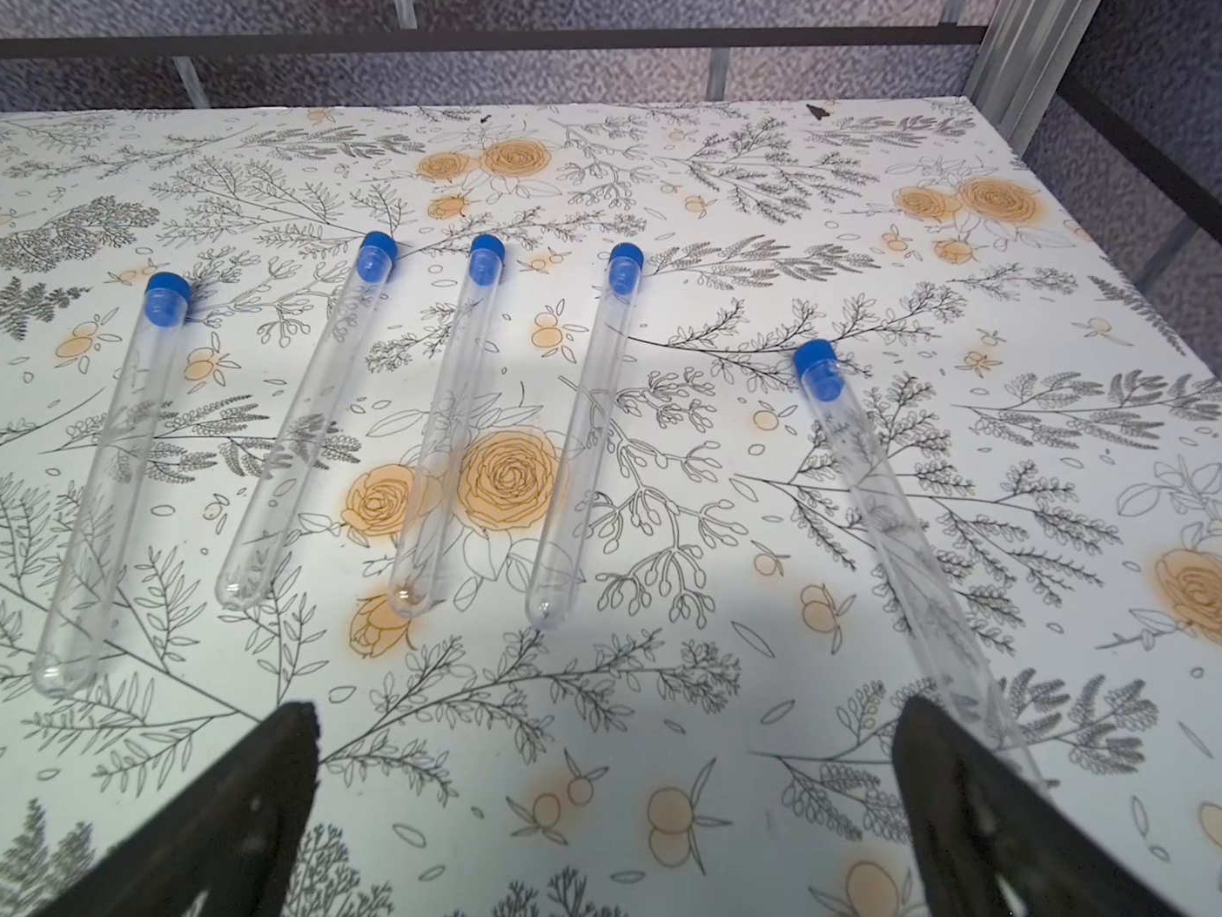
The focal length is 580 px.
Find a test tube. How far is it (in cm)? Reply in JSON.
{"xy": [267, 534], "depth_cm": 18.6}
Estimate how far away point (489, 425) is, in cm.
21.6
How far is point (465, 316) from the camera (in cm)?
24.6
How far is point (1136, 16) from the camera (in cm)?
33.2
